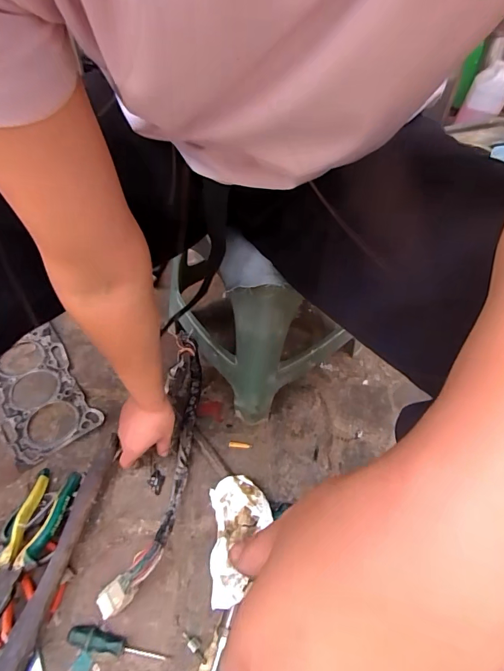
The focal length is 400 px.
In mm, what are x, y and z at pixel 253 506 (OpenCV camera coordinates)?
(3, 238, 565)

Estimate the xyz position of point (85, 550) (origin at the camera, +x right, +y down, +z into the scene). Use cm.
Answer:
(-22.4, 28.9, 55.4)

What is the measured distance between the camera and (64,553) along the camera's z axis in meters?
0.516

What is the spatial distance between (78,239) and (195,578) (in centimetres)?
46.4

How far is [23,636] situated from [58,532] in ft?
0.358

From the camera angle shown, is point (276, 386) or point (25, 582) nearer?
point (25, 582)

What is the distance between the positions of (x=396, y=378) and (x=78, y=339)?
24.67 inches

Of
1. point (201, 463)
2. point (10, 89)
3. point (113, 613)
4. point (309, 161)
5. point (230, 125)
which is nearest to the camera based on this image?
point (10, 89)

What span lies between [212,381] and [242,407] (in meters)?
0.107

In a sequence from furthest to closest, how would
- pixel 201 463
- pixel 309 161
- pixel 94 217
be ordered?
pixel 201 463, pixel 309 161, pixel 94 217

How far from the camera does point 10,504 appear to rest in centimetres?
58.9

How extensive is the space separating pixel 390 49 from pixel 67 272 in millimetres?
261

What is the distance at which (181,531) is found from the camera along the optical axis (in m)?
0.577

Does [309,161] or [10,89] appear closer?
[10,89]

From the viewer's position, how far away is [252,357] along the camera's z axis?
1.964ft

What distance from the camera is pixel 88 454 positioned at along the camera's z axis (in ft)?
2.079

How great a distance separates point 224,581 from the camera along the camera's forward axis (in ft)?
1.674

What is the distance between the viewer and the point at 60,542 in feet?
1.703

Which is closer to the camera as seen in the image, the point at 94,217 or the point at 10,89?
the point at 10,89

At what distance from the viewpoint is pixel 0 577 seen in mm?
493

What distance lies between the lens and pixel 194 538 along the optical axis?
1.869 feet

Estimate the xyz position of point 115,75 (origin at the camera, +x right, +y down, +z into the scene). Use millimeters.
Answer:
(-76, -146, 220)

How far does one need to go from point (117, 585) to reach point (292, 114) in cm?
54.6
